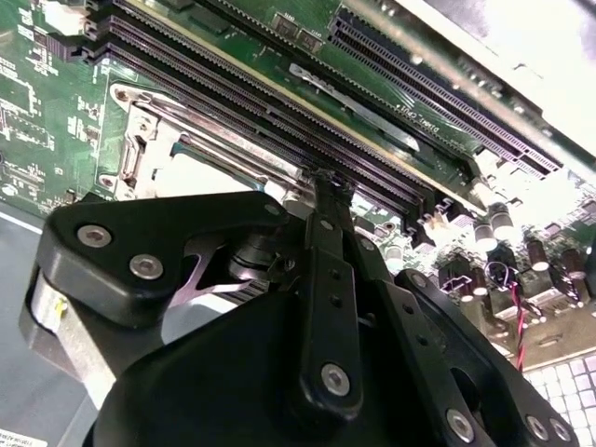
Query: Give me the range from the camera to the surface at (155, 305). Answer in mm. Roughly is fine. Just the number.
Result: 69
Query: depth from camera for the surface at (160, 277)
Answer in mm. Roughly is fine. Just the number.
Result: 71
Query: For this image, determine the depth of the surface at (100, 350). Answer in mm. Roughly is fine. Just the number.
Result: 65
Query: Please tell me the depth of the surface at (177, 354) as seen from the camera. Answer in mm. Roughly is fine. Just the number.
Result: 62
Query: Is the surface at (245, 247) at less than 200mm from the camera?
Result: Yep
